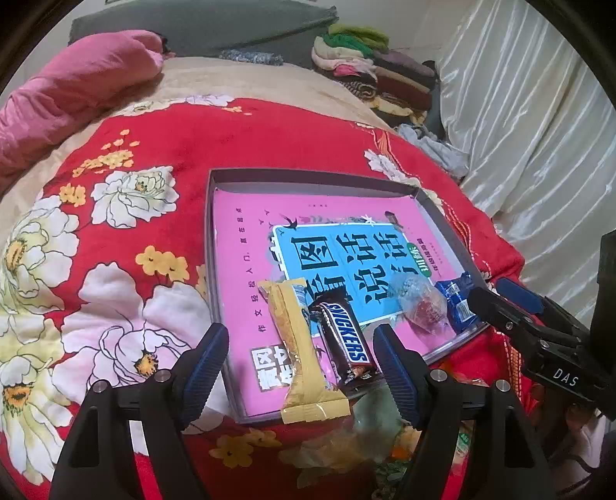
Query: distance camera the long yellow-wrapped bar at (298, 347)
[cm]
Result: Approximately 12.9 centimetres.
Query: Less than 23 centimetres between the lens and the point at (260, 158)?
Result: no
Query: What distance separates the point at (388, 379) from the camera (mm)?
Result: Around 90 millimetres.
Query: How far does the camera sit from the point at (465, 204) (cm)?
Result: Depth: 42.7 centimetres.
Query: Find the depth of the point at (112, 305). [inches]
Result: Close to 5.3 inches.
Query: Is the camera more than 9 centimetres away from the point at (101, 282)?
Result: yes
